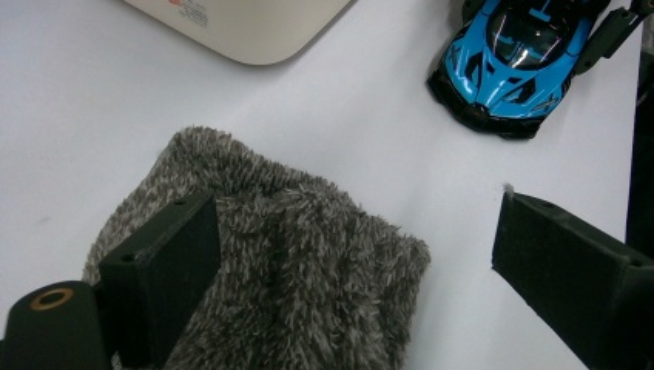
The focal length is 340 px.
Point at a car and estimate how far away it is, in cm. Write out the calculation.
Pixel: (500, 76)
Opposite edges: (467, 22), (567, 89)
Size in the image = sqrt((567 - 467)^2 + (89 - 22)^2) = 120 px
Physical size: about 6.6 cm
Distance from the camera = focal length * physical size / size in the image = 340 * 6.6 / 120 = 18.7 cm
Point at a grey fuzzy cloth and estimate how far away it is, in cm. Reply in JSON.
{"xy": [307, 306], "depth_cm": 10.2}
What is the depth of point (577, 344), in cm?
6.9
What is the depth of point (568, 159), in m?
0.185
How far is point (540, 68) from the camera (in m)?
0.182
